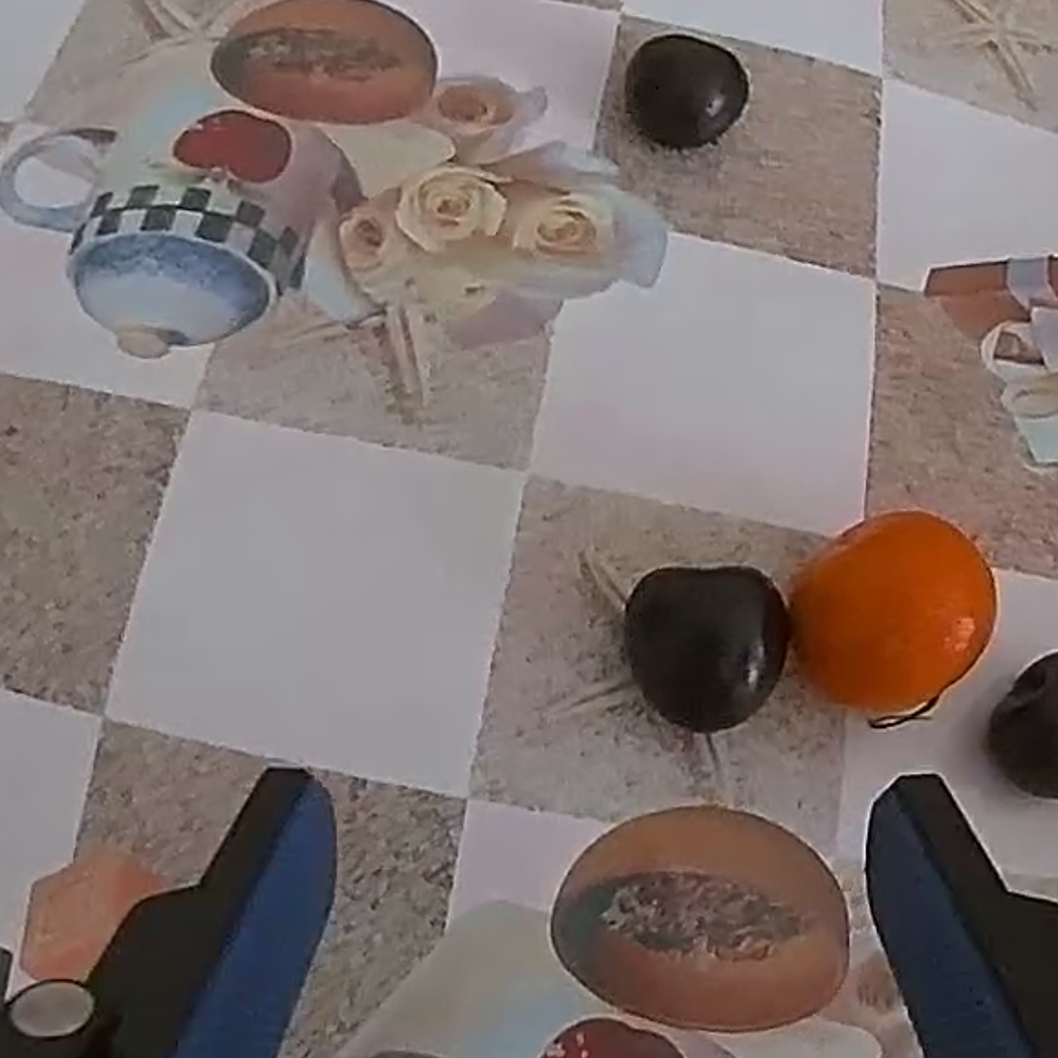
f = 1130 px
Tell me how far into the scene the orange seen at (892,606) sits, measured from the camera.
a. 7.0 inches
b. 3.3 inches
a.
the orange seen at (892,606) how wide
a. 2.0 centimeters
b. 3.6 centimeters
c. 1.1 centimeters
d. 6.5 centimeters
b.
